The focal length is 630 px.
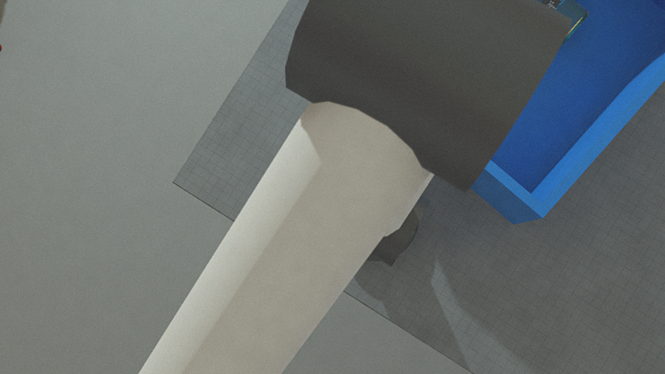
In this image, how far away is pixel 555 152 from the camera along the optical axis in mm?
926

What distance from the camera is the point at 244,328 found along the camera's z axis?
0.331 m

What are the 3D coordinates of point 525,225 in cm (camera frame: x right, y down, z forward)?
(28.2, 5.6, 92.2)

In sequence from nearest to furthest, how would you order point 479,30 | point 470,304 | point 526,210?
point 479,30 < point 526,210 < point 470,304

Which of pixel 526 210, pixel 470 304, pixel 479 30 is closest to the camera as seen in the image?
pixel 479 30

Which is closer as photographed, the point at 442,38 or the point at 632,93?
the point at 442,38

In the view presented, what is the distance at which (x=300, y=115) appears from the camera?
0.964 metres

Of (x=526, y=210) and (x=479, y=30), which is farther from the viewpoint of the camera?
(x=526, y=210)

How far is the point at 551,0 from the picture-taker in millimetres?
883

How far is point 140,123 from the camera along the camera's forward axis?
1.803 meters

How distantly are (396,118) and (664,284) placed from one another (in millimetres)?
779

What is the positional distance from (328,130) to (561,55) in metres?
0.748

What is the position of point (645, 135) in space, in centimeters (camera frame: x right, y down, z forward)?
(45.6, -7.5, 92.2)

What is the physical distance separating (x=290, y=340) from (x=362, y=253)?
65 mm

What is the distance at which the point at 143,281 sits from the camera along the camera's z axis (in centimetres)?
175.5

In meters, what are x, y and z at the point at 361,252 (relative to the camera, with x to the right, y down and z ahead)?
(0.015, 0.034, 0.323)

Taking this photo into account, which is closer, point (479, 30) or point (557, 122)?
point (479, 30)

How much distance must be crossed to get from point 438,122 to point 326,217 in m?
0.072

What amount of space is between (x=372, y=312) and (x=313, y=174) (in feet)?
4.739

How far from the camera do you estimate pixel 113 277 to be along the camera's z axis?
69.40 inches

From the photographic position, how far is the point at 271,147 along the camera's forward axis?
3.156 ft

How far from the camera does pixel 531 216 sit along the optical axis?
793 mm

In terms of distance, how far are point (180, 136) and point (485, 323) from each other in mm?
1145
